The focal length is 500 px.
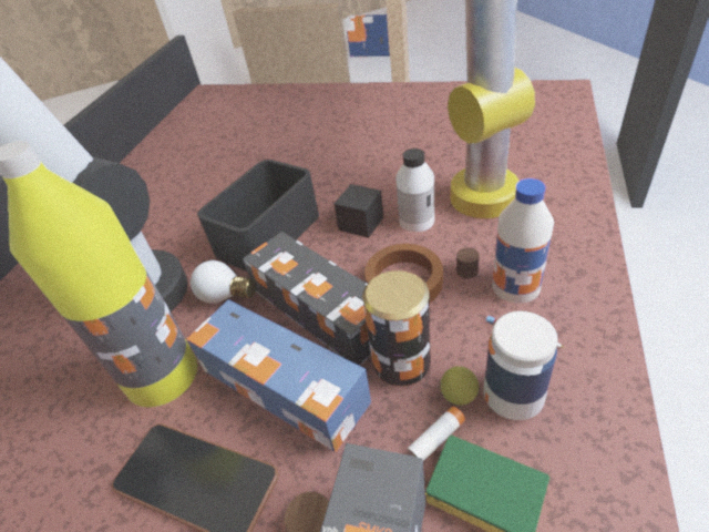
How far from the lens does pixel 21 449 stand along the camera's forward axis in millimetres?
556

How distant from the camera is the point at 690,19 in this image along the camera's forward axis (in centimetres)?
144.6

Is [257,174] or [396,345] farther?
[257,174]

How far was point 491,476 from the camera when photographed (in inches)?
17.71

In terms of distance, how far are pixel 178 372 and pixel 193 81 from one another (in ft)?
2.922

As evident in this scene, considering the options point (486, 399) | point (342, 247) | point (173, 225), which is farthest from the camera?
point (173, 225)

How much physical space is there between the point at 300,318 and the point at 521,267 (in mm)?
271

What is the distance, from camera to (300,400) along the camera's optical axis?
0.484 m

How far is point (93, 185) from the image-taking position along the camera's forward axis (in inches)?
21.30

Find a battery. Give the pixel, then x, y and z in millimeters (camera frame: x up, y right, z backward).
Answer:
(437,433), at (-165, 81, -492)

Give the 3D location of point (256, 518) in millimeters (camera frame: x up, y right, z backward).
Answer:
(-235, -91, -465)

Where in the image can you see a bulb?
(219, 283)

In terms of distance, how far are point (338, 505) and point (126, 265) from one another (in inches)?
11.29

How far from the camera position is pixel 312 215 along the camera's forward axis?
30.65 inches

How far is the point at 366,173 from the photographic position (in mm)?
869

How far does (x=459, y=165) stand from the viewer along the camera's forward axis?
852 millimetres

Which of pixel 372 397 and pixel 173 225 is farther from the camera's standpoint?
pixel 173 225

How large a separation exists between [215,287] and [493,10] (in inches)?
18.58

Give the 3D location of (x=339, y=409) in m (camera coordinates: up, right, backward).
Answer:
(-0.138, -0.014, -0.482)

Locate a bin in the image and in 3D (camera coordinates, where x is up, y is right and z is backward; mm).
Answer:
[253, 203], at (99, -161, -794)

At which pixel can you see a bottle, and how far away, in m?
[94,279], 0.445 m
